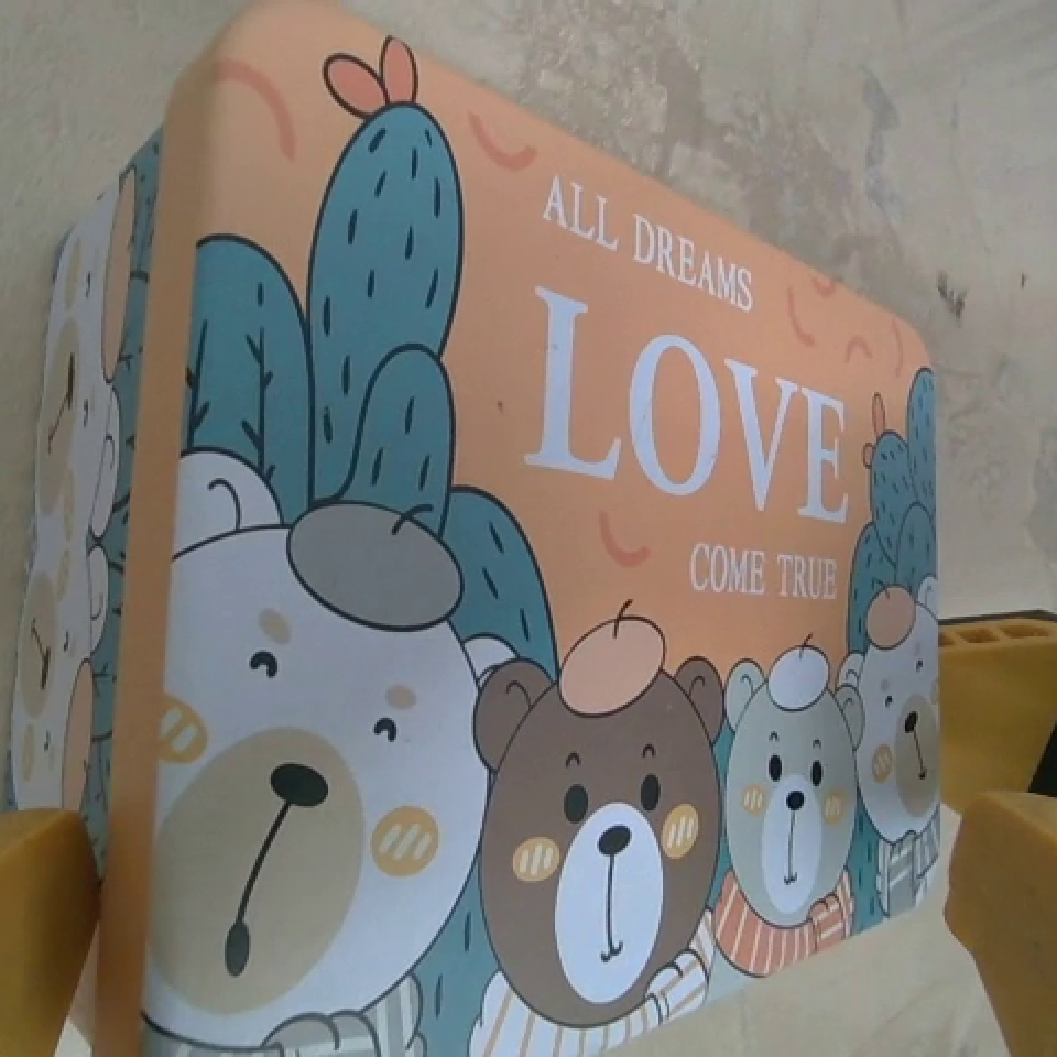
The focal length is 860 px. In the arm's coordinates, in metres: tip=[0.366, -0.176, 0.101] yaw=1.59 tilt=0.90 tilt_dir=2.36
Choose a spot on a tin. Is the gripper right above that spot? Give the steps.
Tin: at (540, 551)
Spot straight below the gripper: (461, 821)
Offset right in the picture: about 0.011 m
Offset up in the picture: about 0.033 m
Picture right, in the arm's axes = (cos(yaw), sin(yaw)) = (cos(1.59), sin(1.59)) = (-0.019, 1.000)
Picture up, in the arm's axes = (-sin(yaw), cos(yaw)) = (-1.000, -0.019)
Move = offset right * picture right + offset up * picture up = 0.011 * (-0.019, 1.000) + 0.033 * (-1.000, -0.019) = (-0.033, 0.010) m
New position = tip + move = (0.366, -0.176) + (-0.033, 0.010) = (0.333, -0.166) m
Length of the move = sqrt((-0.033)^2 + 0.010^2) = 0.034 m
Lined up (within 0.02 m)? 0.034 >= 0.02, so no
